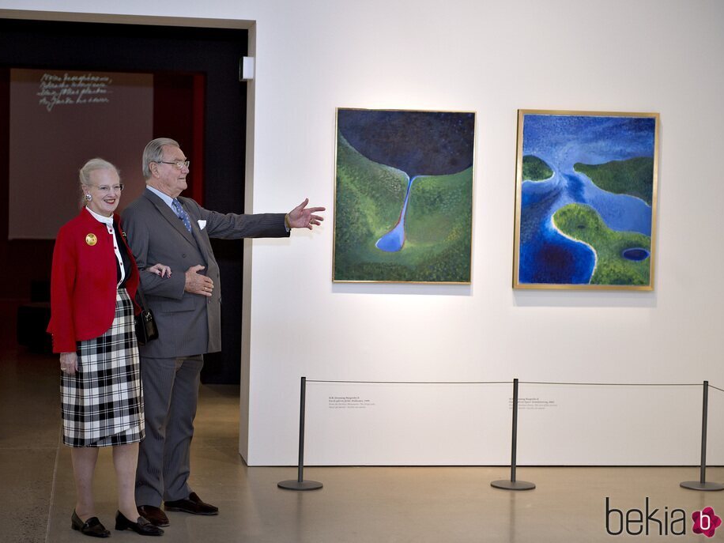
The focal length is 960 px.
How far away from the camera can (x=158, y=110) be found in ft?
47.1

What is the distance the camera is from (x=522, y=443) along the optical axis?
21.7 feet

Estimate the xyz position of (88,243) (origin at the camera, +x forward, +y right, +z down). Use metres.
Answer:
(4.60, -1.31, -0.14)

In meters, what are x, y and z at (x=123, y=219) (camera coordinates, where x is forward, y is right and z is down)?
(5.05, -1.25, -0.27)

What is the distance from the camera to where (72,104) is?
51.9 feet

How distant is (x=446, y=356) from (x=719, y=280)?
6.54 feet

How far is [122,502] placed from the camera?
15.8ft

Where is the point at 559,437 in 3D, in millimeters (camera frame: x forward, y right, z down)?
(6642, 1361, 1141)

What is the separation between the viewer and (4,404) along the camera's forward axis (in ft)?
28.3

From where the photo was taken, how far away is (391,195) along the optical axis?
639 cm

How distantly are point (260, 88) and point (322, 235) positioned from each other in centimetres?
104

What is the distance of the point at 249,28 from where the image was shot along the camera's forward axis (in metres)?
6.48

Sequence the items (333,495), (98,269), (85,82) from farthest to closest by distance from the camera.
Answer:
(85,82), (333,495), (98,269)

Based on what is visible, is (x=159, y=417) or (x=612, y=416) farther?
(x=612, y=416)

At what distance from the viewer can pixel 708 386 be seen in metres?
6.19

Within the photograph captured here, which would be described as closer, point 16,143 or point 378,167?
point 378,167

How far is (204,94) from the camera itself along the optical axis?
9670mm

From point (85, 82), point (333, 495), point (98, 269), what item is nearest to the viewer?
point (98, 269)

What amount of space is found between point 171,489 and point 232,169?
4888mm

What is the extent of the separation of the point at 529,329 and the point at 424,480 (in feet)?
4.20

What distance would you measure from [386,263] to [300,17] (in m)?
1.70

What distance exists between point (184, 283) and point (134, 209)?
0.47 metres

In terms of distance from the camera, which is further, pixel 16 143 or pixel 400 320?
pixel 16 143
